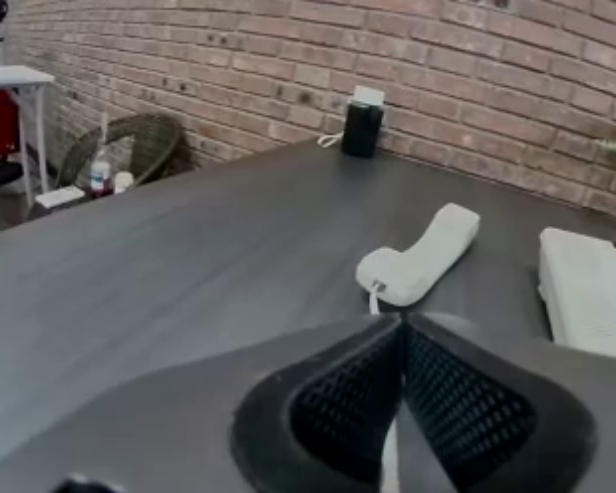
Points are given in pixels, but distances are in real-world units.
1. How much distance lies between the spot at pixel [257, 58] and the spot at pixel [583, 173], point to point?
About 97.2 centimeters apart.
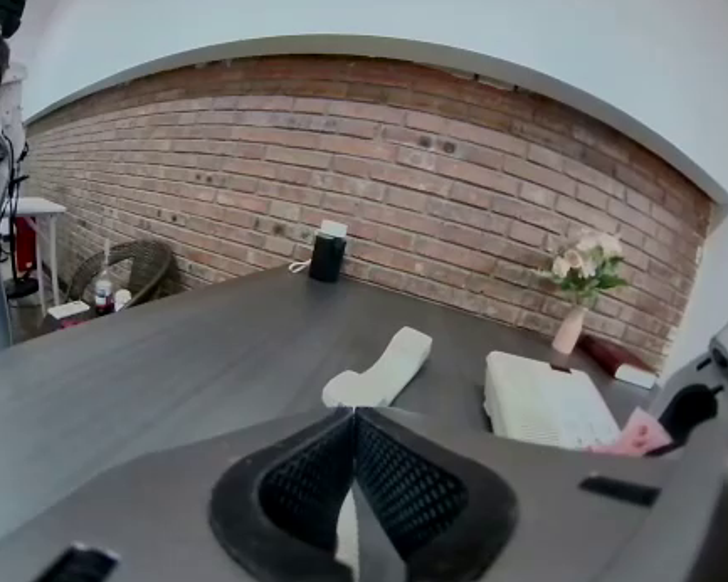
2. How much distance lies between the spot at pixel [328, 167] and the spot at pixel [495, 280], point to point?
About 59.9 centimeters apart.
